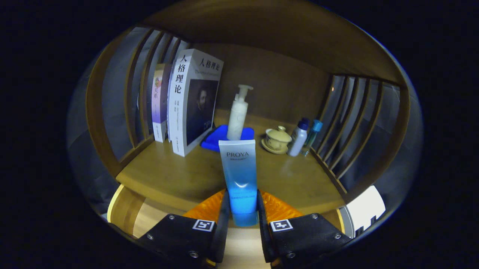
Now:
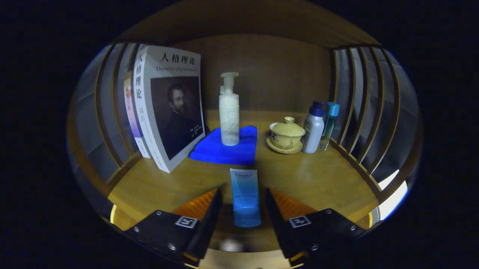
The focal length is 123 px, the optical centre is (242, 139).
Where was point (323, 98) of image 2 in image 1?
[311, 116]
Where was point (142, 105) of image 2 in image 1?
[179, 99]
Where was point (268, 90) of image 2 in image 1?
[270, 101]
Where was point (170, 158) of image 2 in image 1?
[187, 144]
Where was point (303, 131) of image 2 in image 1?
[290, 139]
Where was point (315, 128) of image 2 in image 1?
[299, 138]
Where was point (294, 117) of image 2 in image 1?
[286, 127]
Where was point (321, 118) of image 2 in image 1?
[305, 131]
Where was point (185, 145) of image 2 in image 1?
[198, 135]
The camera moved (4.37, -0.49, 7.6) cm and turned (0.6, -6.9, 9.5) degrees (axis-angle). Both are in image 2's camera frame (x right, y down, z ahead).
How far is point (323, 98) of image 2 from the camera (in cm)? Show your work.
Match in image 1: (311, 116)
Lens distortion: too large to triangulate
Depth ≈ 30.6 cm
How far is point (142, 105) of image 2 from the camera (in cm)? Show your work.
Match in image 1: (179, 99)
Lens distortion: too large to triangulate
Depth ≈ 12.9 cm
